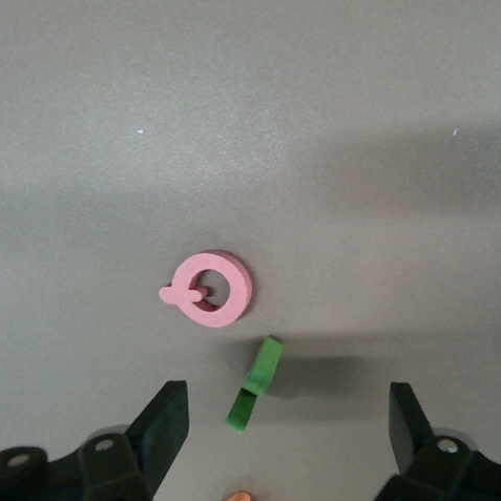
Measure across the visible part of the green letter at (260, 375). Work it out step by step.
True size ≈ 3.9 cm
Endpoints: (234, 430), (277, 341)
Size in pixels = √((277 − 234)² + (430 − 341)²) = 99 px
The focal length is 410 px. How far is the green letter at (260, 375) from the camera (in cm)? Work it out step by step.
Depth = focal length × true size ÷ size in pixels = 410 × 3.9 ÷ 99 = 16.2 cm
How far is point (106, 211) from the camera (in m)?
0.18
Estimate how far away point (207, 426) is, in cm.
19.6
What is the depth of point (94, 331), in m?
0.19
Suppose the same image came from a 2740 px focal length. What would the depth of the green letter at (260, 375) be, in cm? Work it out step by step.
Depth = focal length × true size ÷ size in pixels = 2740 × 3.9 ÷ 99 = 107.9 cm
